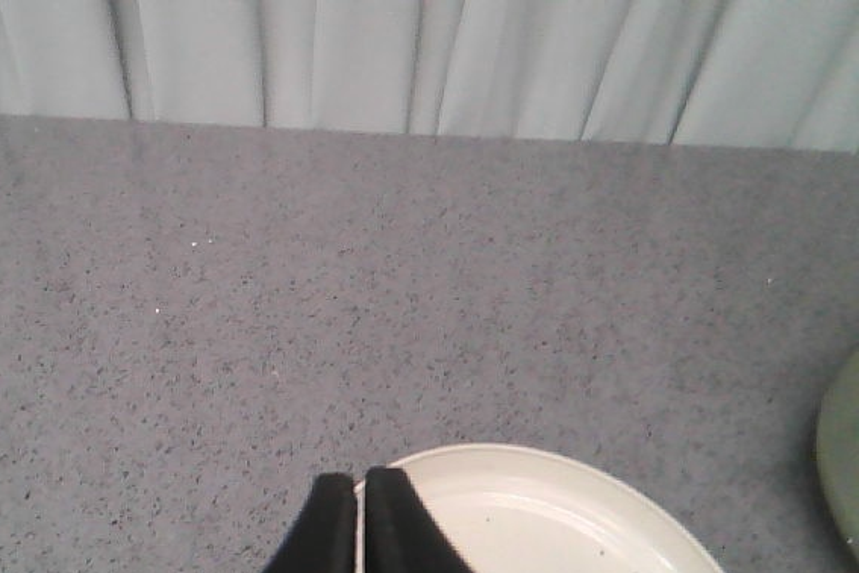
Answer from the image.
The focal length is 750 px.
Query: By how much, and which way, is the white plate at (x=597, y=569) off to the side of the gripper?
Result: Right by 11.4 cm
Query: Must the end effector translate rightward to align with the green plate at (x=834, y=476)? Yes or no?
Result: Yes
Query: From the end effector's own viewpoint, up or down to point at the white plate at (x=597, y=569)?
Result: Down
Query: Report the distance the white plate at (x=597, y=569) lies ahead of the fingertips along the gripper's heading.
Result: Roughly 18.4 cm
